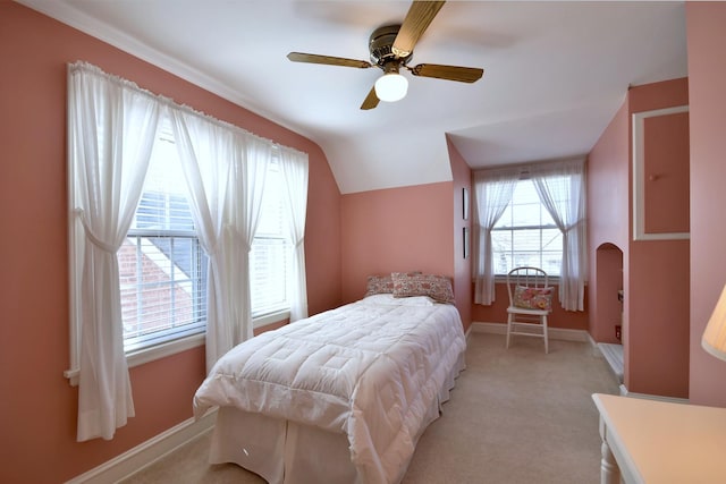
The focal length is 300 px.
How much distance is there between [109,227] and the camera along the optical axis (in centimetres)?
168

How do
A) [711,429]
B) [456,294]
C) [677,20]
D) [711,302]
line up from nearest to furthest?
[711,429] → [711,302] → [677,20] → [456,294]

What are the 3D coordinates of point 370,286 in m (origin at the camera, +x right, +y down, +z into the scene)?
(0.09, 0.54, 3.71)

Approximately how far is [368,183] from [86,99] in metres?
2.77

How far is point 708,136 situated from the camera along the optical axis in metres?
1.36

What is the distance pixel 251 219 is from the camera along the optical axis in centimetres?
260

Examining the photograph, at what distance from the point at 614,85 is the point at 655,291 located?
1.59m

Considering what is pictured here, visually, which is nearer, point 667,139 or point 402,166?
point 667,139

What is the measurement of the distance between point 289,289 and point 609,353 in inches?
133

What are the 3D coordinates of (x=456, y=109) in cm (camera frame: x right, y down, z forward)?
(85, -121, 277)

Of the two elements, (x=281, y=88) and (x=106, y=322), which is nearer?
(x=106, y=322)

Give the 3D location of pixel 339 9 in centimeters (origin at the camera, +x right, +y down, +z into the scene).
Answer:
(-12, -120, 156)

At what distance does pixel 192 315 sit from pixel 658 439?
8.45 feet

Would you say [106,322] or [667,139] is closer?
[106,322]

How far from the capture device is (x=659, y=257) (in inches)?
87.5

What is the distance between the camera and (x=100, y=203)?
1654 millimetres

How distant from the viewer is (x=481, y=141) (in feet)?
11.5

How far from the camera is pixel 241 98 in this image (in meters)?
2.53

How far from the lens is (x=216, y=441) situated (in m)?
1.81

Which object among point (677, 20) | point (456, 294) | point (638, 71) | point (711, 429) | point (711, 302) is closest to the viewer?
point (711, 429)

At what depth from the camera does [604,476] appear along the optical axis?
1.14 m

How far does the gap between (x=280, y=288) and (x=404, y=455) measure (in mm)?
2031

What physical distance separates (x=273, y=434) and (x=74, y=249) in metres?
1.45
